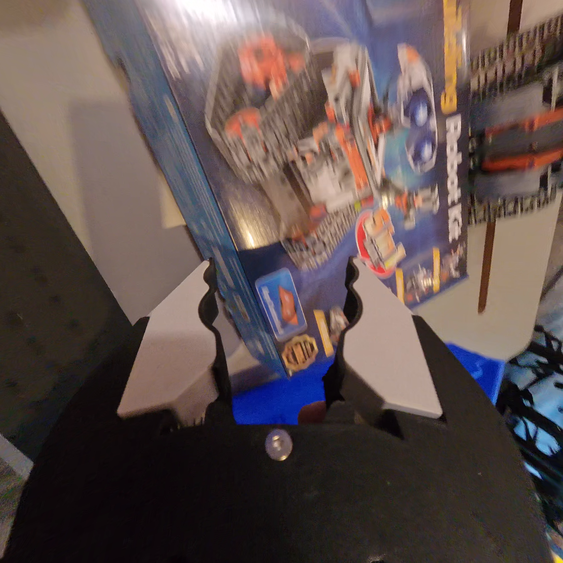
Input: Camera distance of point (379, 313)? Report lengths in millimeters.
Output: 90 mm.
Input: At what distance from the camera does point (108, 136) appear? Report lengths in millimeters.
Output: 161 mm.
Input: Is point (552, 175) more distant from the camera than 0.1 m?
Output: Yes.
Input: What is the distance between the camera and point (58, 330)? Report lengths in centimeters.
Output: 16.3 cm.
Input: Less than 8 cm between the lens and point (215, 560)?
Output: Yes.
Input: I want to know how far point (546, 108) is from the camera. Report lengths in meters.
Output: 0.172 m.
